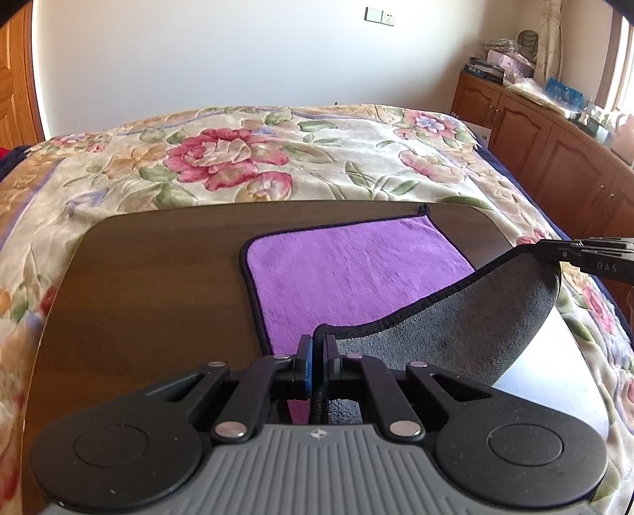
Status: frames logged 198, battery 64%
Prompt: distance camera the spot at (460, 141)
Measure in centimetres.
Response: 73 cm.

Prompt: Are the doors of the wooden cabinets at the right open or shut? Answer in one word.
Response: Shut

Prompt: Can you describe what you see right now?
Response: My gripper is over a brown board on a flower-patterned bed, with a purple and grey cloth partly lifted by another gripper on the right and wooden cabinets behind.

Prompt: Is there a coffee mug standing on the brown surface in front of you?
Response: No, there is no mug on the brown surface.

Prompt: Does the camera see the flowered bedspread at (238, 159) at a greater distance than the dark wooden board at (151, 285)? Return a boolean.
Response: True

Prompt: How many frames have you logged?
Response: 198 frames

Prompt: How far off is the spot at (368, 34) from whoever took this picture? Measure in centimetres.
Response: 107 cm.

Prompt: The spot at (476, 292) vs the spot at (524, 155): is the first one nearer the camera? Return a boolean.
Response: True

